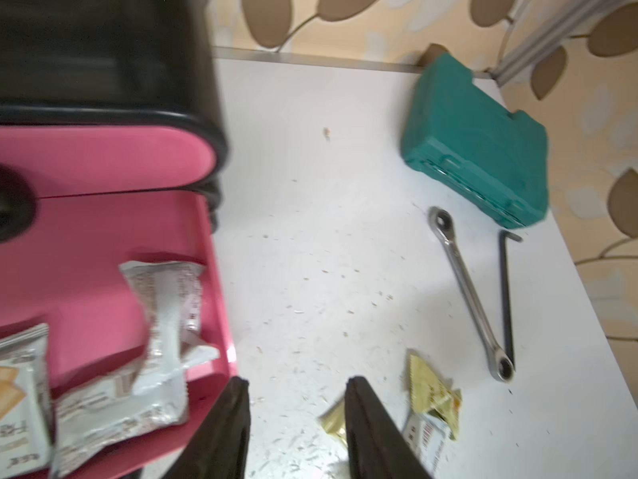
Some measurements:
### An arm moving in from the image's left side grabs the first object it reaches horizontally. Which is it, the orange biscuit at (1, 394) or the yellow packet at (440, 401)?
The orange biscuit.

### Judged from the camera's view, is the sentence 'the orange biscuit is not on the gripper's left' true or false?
False.

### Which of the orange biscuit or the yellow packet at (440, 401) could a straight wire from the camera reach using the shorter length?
The orange biscuit.

